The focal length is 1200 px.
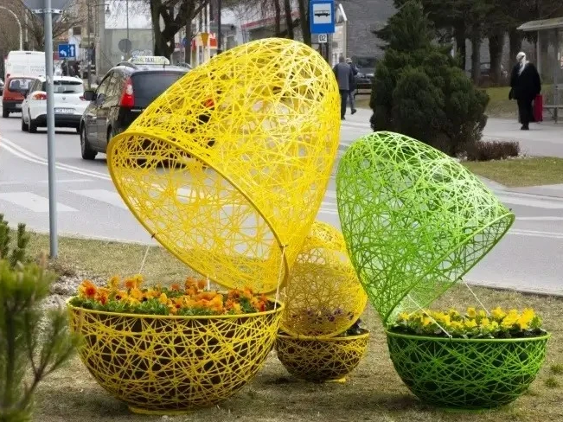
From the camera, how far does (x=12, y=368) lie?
274 centimetres

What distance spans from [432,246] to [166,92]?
1.60 meters

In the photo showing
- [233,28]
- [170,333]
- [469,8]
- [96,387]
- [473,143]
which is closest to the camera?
[170,333]

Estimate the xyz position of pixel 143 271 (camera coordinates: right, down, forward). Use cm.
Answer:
(-115, 51, 1006)

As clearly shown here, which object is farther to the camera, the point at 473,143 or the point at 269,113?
the point at 473,143

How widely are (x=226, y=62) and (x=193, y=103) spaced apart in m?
0.39

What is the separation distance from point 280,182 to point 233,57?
803 mm

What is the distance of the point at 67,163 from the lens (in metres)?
23.0

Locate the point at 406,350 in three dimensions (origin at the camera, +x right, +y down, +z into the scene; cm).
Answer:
(59, 66, 566)

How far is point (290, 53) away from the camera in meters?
6.20

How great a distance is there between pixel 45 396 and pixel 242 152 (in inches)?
62.8

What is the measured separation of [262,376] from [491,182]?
12.6 m

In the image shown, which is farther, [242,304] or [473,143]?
[473,143]

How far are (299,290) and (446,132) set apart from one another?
15871 millimetres

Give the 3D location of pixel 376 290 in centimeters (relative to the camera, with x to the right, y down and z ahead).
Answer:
(46, 39, 587)

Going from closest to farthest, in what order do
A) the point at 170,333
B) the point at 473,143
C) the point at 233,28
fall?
the point at 170,333 → the point at 473,143 → the point at 233,28

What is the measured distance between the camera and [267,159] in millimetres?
5773

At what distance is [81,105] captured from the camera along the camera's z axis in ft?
107

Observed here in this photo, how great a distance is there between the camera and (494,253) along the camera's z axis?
11832mm

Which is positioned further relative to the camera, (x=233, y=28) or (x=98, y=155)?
(x=233, y=28)

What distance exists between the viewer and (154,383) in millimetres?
5366

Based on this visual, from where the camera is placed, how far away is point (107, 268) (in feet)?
33.3

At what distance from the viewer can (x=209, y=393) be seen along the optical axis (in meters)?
5.46
